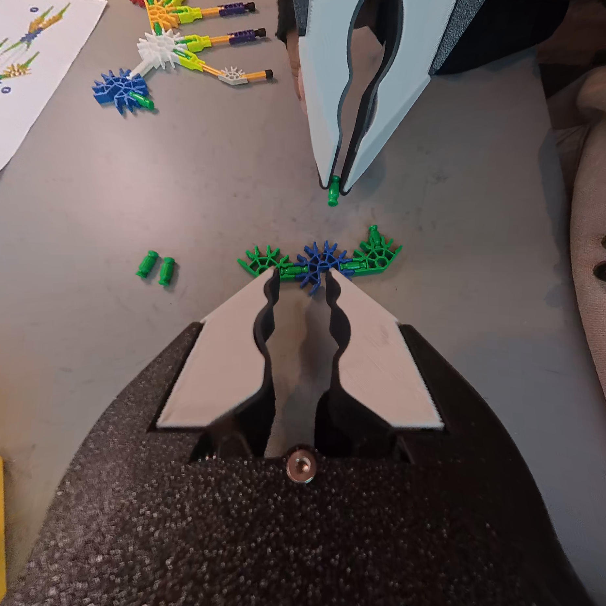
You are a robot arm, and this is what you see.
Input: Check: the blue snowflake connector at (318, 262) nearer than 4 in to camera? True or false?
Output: false
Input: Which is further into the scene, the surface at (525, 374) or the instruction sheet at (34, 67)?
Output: instruction sheet at (34, 67)
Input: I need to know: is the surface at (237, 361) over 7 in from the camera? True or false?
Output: false
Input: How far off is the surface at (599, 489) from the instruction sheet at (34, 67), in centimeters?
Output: 47.4
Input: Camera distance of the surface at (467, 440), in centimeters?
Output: 6.1
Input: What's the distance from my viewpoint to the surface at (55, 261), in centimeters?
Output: 16.6
